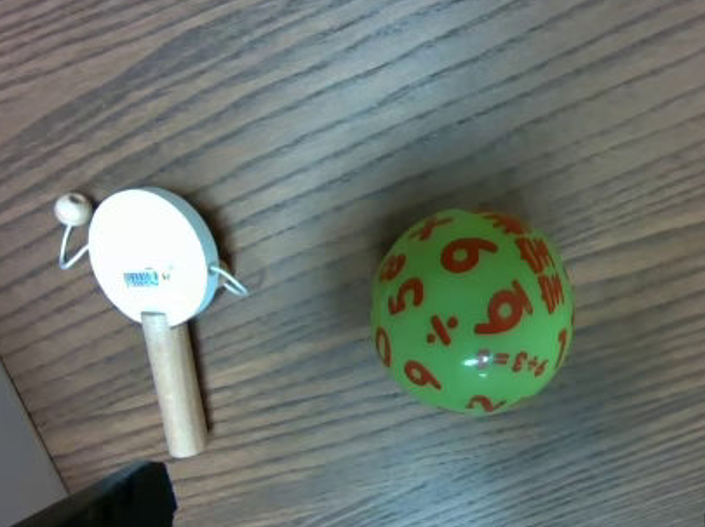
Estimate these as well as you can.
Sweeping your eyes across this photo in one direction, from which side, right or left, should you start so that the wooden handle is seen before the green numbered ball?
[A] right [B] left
[B]
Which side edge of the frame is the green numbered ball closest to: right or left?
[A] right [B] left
[A]
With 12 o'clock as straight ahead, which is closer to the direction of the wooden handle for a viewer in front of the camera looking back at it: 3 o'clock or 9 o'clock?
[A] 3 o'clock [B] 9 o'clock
[A]
